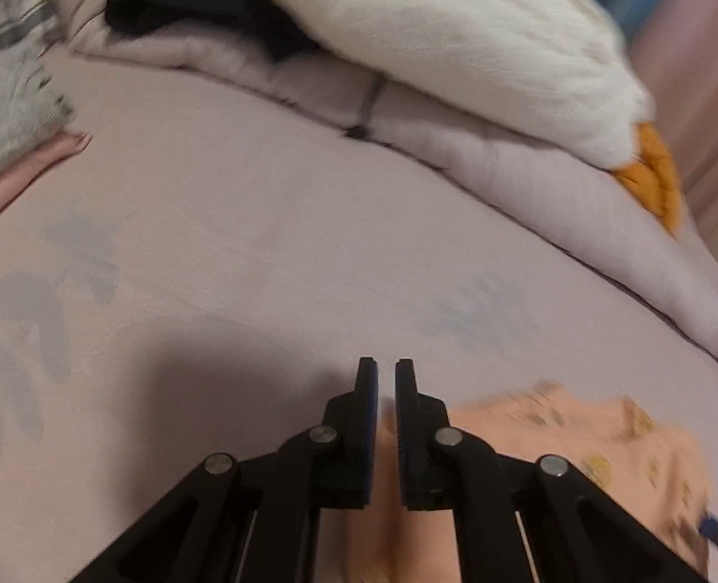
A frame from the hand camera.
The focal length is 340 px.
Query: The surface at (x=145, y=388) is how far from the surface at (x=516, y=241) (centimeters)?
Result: Roughly 30.2 cm in a straight line.
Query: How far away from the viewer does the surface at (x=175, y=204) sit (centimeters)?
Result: Estimated at 17.9 cm.
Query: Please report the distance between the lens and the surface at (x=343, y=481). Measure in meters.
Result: 0.070 m from the camera.
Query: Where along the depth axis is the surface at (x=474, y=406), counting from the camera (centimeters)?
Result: Approximately 17.0 cm.
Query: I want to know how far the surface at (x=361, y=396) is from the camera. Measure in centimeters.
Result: Looks like 9.9 cm.
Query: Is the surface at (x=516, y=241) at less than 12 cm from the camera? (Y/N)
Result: N
